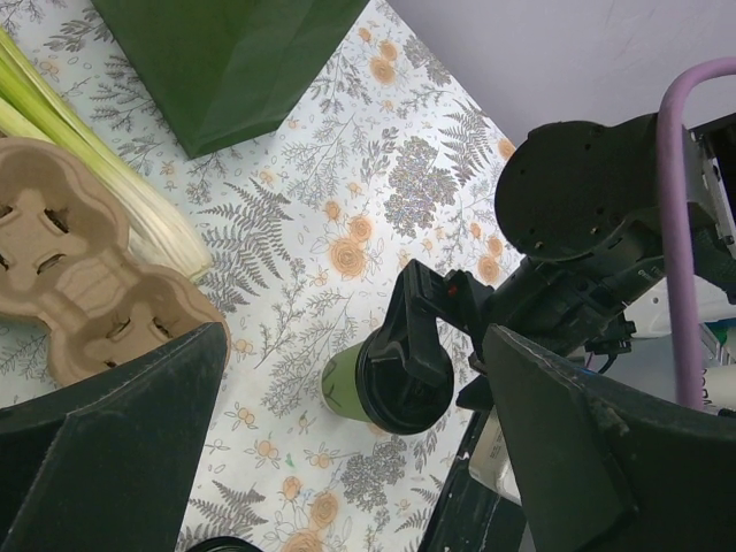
Could you tell me how far apart pixel [304, 362] and pixel [156, 190] really are in centimeters? No need to be exact.
21
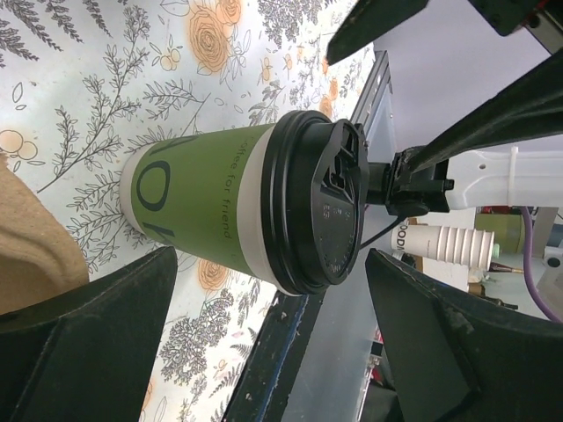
Could you tell me how far apart pixel [30, 207] and pixel [397, 288] really are in centimeters? No need to be exact.
11
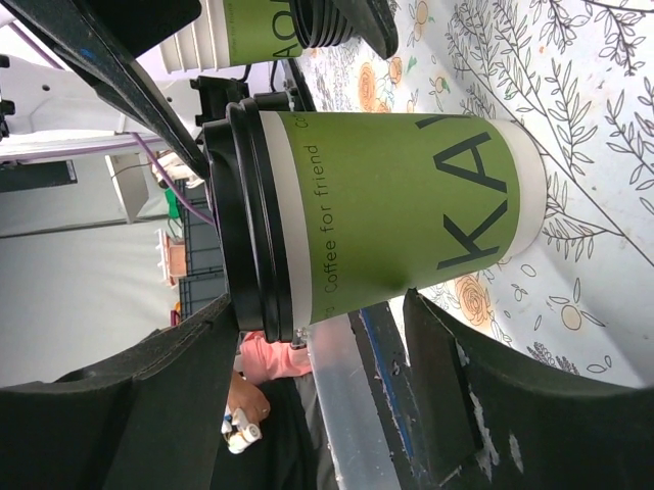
Could you tell me how far apart pixel [212, 449] and pixel [147, 325] really are in centimeters? No need to be exact.
296
